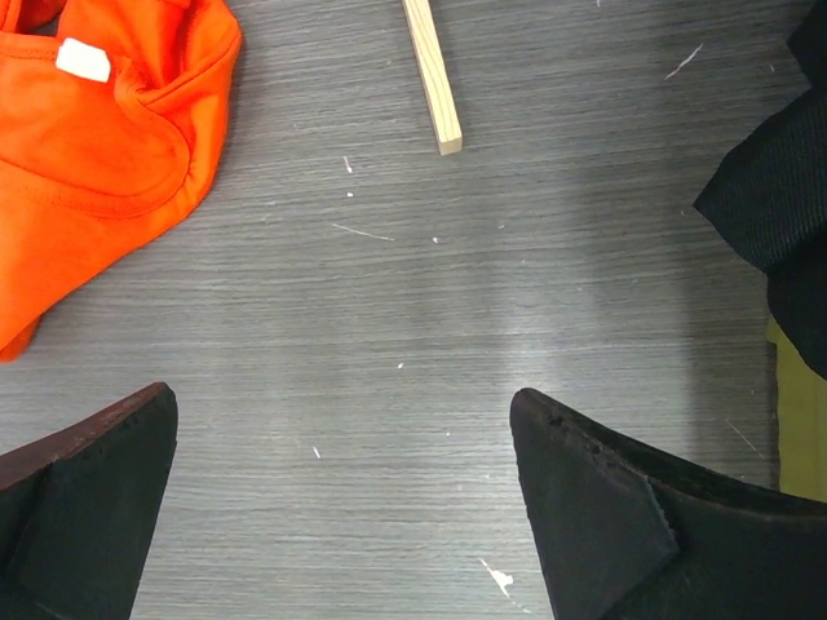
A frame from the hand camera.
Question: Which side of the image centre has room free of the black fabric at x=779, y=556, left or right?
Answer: Left.

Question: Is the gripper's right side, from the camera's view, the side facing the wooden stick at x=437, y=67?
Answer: Yes.

